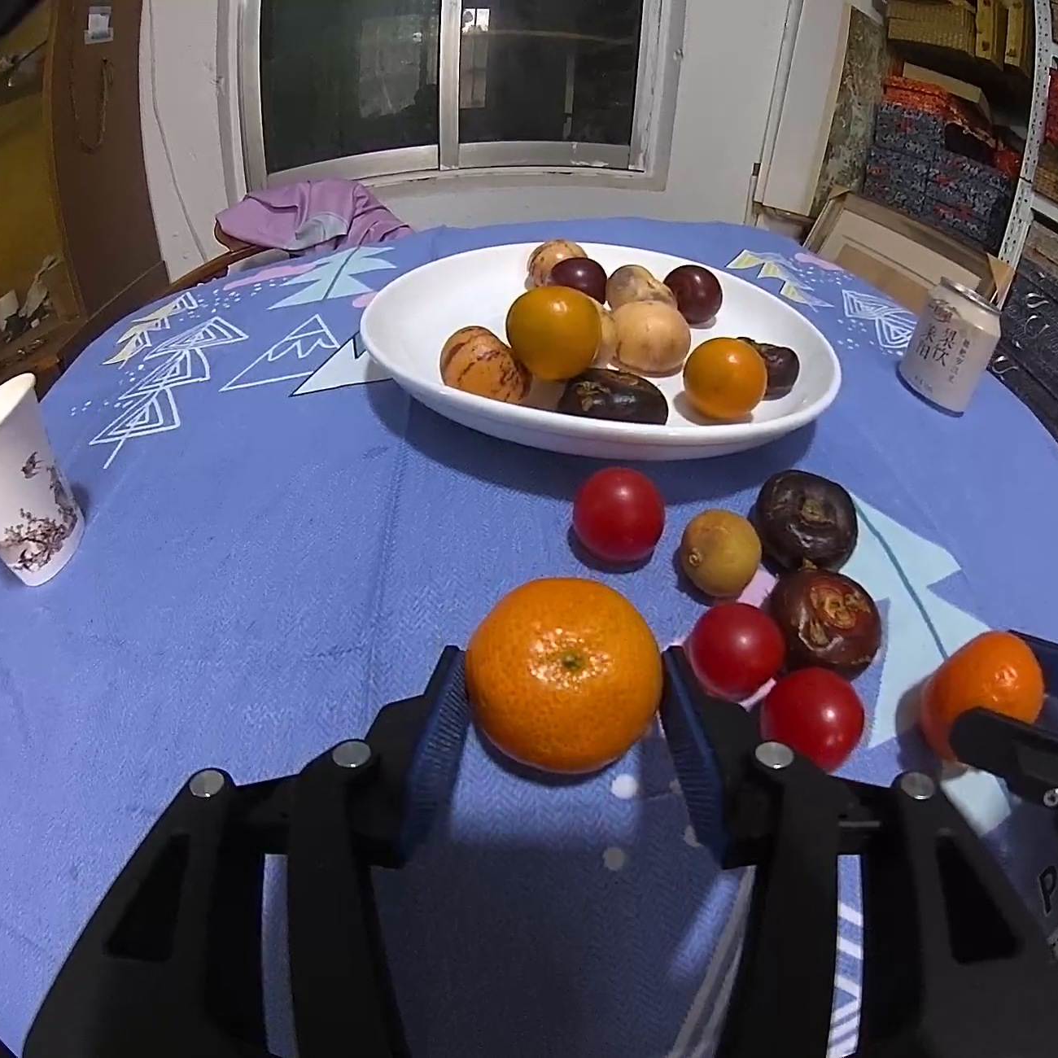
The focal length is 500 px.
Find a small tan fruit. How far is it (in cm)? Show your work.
Position in the image: (718, 553)
Endpoints: (696, 588), (742, 517)
Size in the image = √((742 - 696)² + (588 - 517)²) = 85 px
Real size ≈ 2.8 cm
Distance from the camera = focal length × real size / size in the image = 500 × 2.8 / 85 = 16.5 cm
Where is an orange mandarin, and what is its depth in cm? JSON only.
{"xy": [564, 666], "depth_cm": 10.0}
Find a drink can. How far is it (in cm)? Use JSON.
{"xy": [947, 345], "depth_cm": 25.1}
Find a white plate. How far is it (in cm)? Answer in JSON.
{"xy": [422, 342], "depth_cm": 25.2}
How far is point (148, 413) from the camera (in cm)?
23.1
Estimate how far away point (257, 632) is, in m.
0.143
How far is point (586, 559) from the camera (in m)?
0.172
